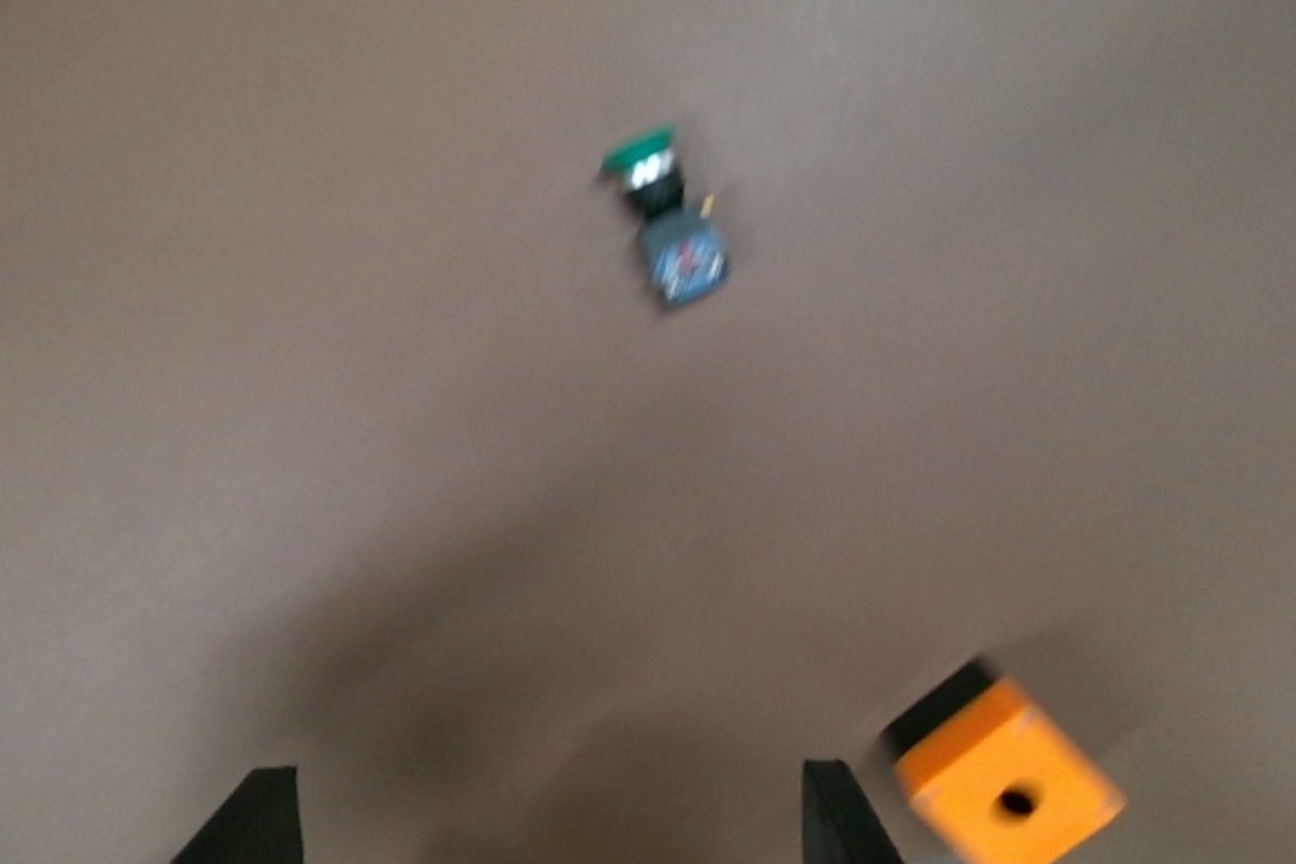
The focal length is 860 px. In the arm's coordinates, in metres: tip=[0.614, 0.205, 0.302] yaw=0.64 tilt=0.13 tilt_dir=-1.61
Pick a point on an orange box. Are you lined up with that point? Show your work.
Orange box: pixel (998, 783)
Going straight down, the gripper lands at: (631, 453)
Error right in the picture ≈ 0.188 m
Error up in the picture ≈ -0.158 m
Picture right, in the arm's axes = (cos(yaw), sin(yaw)) = (cos(0.64), sin(0.64)) = (0.802, 0.597)
Picture up, in the arm's axes = (-sin(yaw), cos(yaw)) = (-0.597, 0.802)
Move = error right × picture right + error up × picture up = 0.188 × (0.802, 0.597) + (-0.158) × (-0.597, 0.802) = (0.245, -0.014) m
Goal = tip + move = (0.614, 0.205) + (0.245, -0.014) = (0.859, 0.191) m
Distance to move = √(0.245² + (-0.014)²) = 0.245 m
Lined up (within 0.02 m)? 0.245 ≥ 0.02, so no
